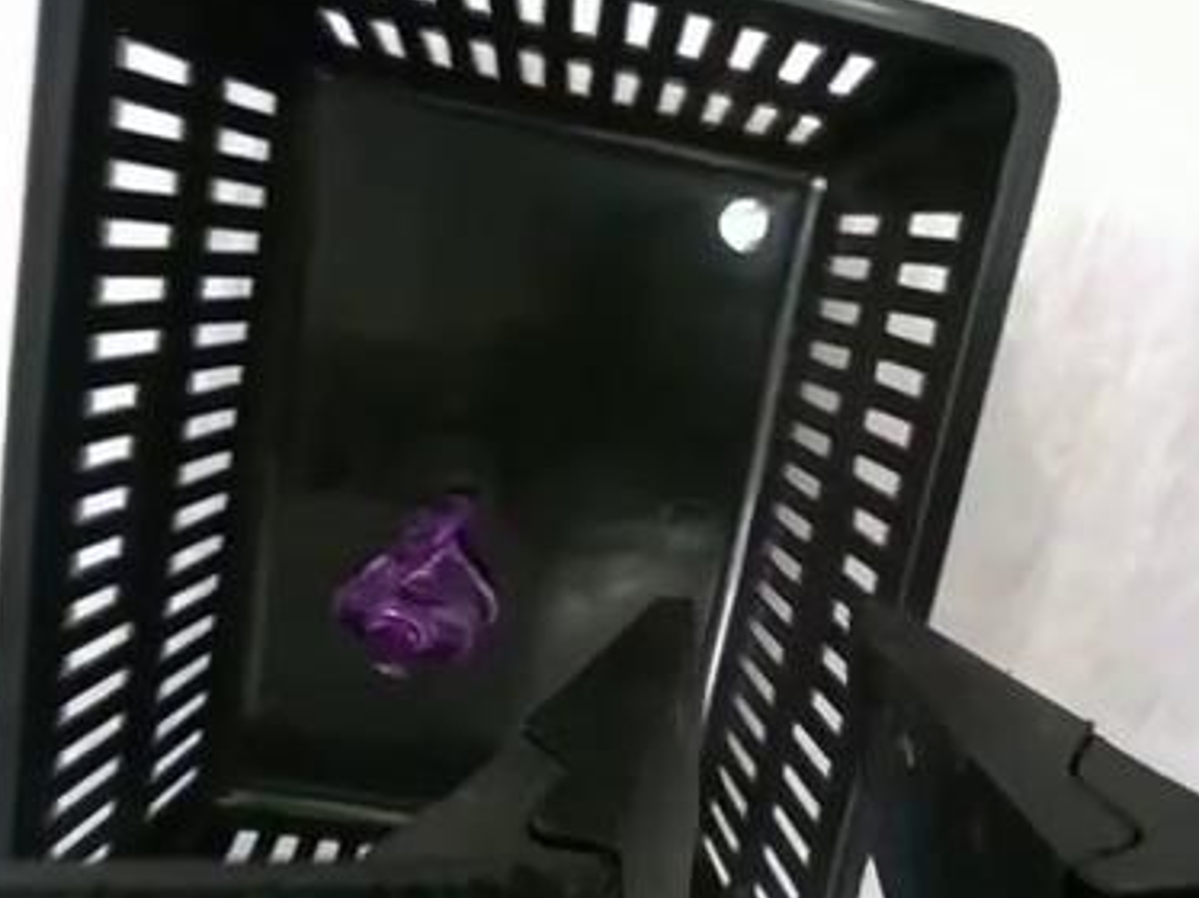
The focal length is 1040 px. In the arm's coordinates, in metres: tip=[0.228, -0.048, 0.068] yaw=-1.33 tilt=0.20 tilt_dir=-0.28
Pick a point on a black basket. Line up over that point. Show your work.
Black basket: at (517, 360)
Spot straight below the gripper: (700, 505)
Error right in the picture: about -0.031 m
Error up in the picture: about 0.025 m
Picture right, in the arm's axes = (cos(yaw), sin(yaw)) = (cos(-1.33), sin(-1.33)) = (0.238, -0.971)
Picture up, in the arm's axes = (-sin(yaw), cos(yaw)) = (0.971, 0.238)
Move = error right * picture right + error up * picture up = -0.031 * (0.238, -0.971) + 0.025 * (0.971, 0.238) = (0.017, 0.036) m
Goal = tip + move = (0.228, -0.048) + (0.017, 0.036) = (0.245, -0.012) m
Length of the move = sqrt(0.017^2 + 0.036^2) = 0.040 m
Lined up before the move (within 0.02 m)? 0.040 >= 0.02, so no
